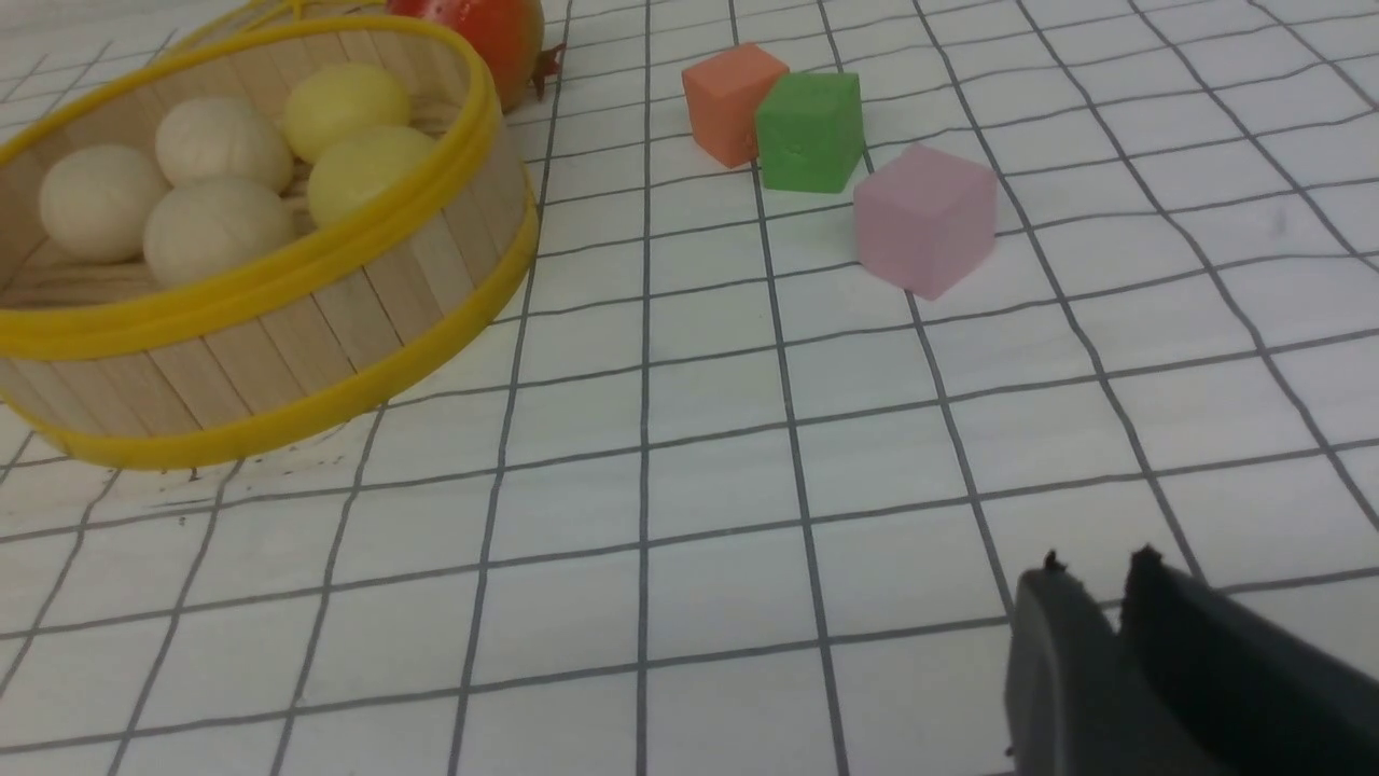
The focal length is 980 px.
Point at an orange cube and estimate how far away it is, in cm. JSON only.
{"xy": [729, 82], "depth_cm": 40.0}
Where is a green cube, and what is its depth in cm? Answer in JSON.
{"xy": [811, 141], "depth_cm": 38.4}
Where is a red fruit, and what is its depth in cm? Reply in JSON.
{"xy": [500, 36], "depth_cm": 44.6}
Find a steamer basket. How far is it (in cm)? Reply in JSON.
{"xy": [189, 375], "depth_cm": 31.7}
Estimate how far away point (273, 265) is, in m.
0.307
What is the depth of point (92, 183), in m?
0.378
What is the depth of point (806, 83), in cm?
39.0
